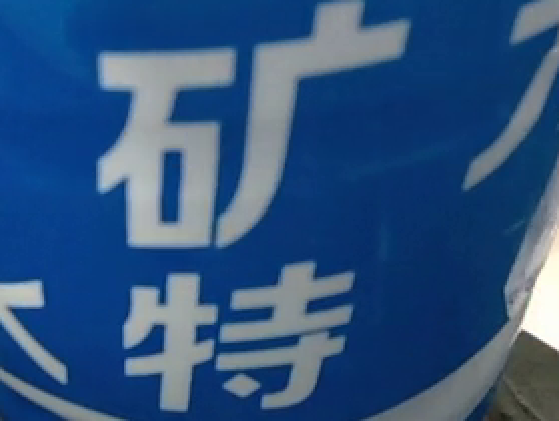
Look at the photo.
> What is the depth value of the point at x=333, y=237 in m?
0.054 m
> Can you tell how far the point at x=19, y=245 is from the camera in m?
0.055 m
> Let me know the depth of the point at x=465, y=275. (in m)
0.061 m
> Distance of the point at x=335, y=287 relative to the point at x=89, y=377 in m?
0.021 m
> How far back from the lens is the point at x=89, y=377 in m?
0.062 m
